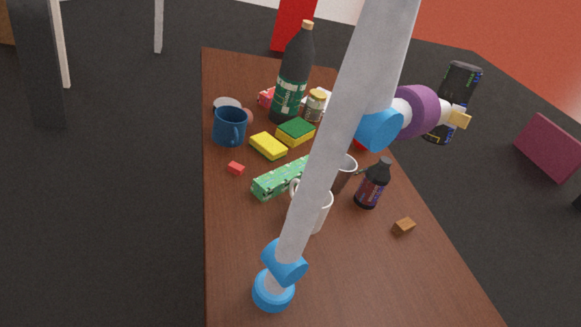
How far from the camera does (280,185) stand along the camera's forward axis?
2.673ft

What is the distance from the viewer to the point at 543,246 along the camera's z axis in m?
2.258

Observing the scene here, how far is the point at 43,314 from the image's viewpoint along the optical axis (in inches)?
47.79

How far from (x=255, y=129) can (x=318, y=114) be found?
22.6cm

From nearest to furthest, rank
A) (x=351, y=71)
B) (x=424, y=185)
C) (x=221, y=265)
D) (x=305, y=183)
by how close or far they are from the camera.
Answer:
(x=351, y=71) < (x=305, y=183) < (x=221, y=265) < (x=424, y=185)

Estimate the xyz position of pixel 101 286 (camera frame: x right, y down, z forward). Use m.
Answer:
(-0.729, 0.473, 1.340)

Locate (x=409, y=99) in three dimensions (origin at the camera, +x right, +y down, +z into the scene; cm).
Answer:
(15.3, -8.2, 44.9)

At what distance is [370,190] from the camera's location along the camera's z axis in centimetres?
84.3

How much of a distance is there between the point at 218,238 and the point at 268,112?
542mm

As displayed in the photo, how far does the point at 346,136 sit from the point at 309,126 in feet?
2.175

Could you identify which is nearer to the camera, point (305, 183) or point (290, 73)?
point (305, 183)

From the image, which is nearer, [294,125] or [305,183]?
[305,183]

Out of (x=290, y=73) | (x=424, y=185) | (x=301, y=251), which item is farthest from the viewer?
(x=424, y=185)

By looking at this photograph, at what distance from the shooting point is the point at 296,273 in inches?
21.62

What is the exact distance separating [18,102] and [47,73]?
48.2cm

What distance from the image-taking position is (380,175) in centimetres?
81.9

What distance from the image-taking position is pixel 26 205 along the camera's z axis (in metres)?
1.532

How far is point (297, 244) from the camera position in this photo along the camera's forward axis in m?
0.510

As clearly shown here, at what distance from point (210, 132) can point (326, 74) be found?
28.95 inches

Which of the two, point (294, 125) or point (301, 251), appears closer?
point (301, 251)

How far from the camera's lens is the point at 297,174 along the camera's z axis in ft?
2.807

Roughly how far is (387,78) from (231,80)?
95.7cm

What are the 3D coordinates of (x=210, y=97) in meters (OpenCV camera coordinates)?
(-0.255, -0.210, 1.113)
